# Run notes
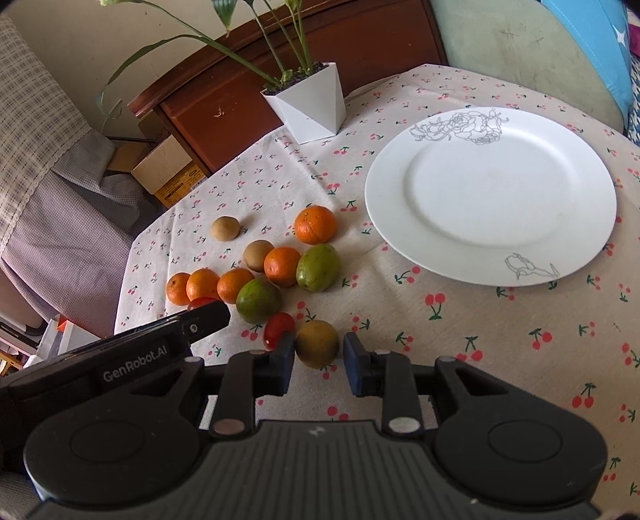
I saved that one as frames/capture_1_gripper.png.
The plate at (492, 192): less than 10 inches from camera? Yes.
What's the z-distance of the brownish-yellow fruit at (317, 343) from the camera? 5.4 inches.
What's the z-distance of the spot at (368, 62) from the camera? 14.4 inches.
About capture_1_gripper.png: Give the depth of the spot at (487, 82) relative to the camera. 11.0 inches.
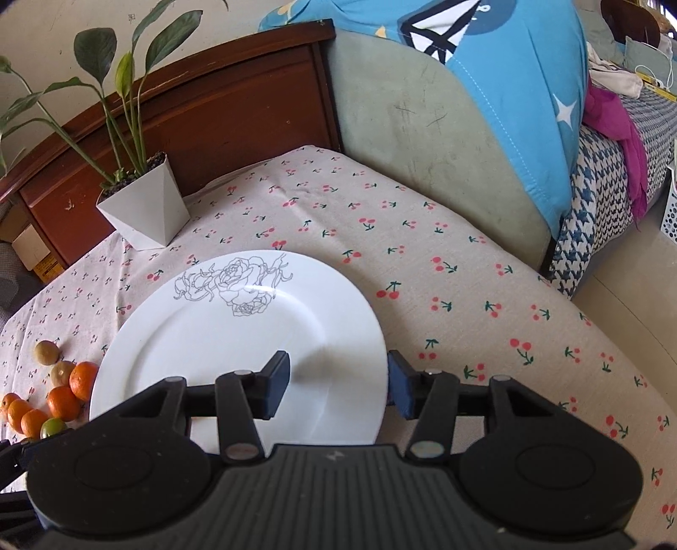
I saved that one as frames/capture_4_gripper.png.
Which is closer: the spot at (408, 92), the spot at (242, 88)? The spot at (408, 92).
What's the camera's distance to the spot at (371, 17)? 8.9 inches.
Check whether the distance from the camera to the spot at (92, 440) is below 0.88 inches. No.
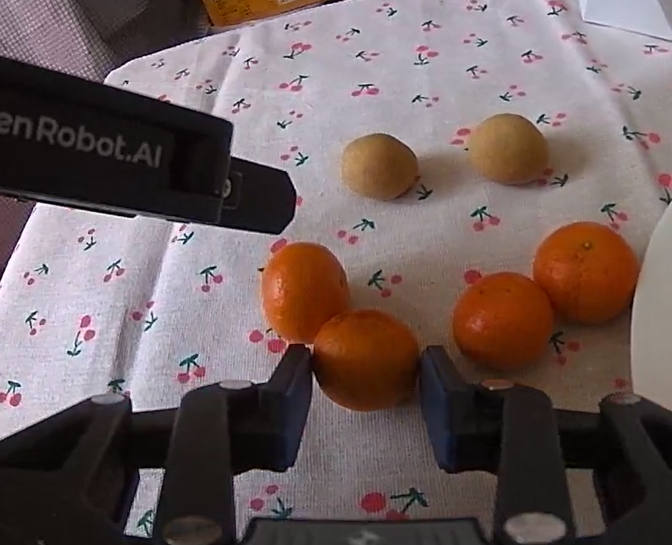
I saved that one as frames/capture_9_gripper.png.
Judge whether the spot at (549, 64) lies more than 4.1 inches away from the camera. Yes.
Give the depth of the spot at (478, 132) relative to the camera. 8.2 inches.
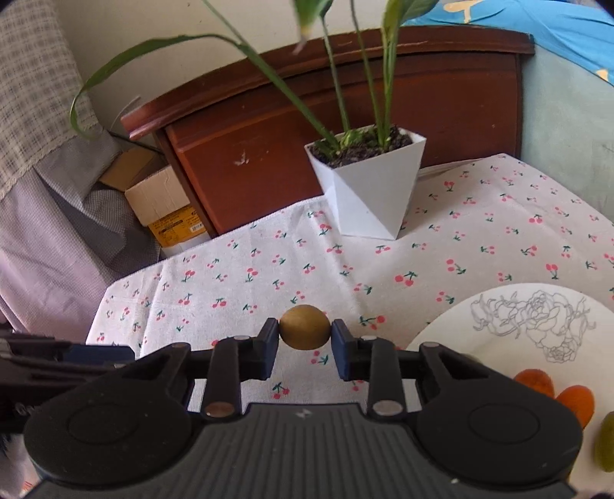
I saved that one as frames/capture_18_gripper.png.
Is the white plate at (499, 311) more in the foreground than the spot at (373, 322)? Yes.
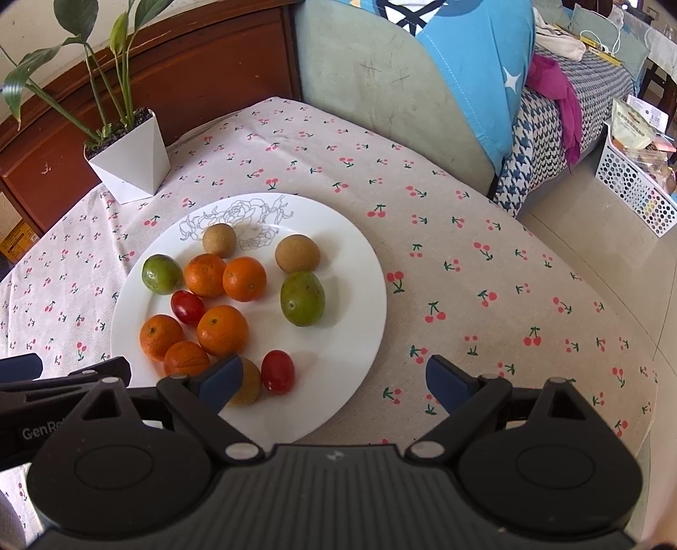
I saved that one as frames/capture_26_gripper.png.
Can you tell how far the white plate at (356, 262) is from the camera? 8.4 inches.
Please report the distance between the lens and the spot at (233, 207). 9.9 inches.
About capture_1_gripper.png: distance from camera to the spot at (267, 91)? 13.1 inches.
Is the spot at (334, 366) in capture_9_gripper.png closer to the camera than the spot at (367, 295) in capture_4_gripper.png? Yes.
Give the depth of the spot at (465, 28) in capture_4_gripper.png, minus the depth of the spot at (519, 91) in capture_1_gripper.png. -3.2 inches.
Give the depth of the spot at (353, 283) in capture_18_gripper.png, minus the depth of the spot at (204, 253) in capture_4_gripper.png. -2.4 inches.
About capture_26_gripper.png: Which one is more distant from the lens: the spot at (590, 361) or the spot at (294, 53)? The spot at (294, 53).
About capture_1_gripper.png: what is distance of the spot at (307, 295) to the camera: 8.2 inches.
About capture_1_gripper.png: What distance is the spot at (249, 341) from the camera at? 8.1 inches.
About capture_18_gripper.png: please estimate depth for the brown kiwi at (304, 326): 5.3 inches.
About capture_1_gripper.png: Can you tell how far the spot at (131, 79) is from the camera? 21.5 inches.
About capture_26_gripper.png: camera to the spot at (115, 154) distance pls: 9.5 inches.
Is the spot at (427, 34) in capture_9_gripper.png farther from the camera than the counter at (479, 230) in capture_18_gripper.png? Yes.
